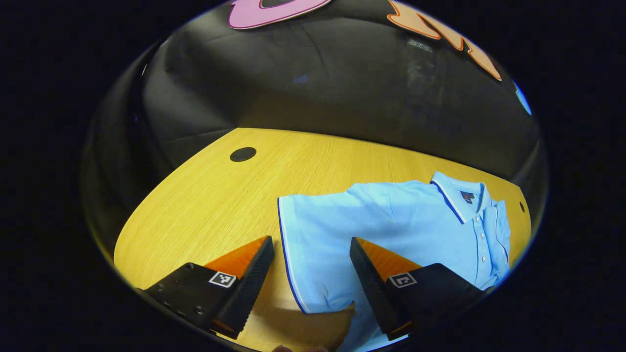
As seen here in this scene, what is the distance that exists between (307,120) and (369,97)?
0.136 meters

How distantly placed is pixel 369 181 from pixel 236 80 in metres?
0.349

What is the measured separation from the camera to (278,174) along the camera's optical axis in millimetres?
210

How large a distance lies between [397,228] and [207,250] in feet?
0.650

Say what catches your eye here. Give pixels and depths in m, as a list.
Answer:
- light blue polo shirt [416,225]: 0.141 m
- black round grommet [243,154]: 0.252 m
- wooden table [205,205]: 0.160 m

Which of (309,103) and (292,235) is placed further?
(309,103)

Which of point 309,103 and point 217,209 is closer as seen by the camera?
point 217,209

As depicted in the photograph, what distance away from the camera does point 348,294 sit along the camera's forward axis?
0.094m

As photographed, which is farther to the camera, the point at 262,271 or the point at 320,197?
the point at 320,197

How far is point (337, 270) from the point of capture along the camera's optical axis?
11.3cm

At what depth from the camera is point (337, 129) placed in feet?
0.985

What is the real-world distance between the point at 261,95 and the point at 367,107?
0.216 m

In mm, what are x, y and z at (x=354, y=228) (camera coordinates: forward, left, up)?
(146, -41, -57)

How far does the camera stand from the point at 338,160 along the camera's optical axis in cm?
23.8

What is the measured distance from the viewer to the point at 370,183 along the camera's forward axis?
0.619 feet

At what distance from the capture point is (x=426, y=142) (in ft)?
0.837

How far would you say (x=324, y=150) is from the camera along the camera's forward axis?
0.858ft

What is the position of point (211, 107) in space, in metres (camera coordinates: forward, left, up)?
(0.307, 0.269, 0.213)
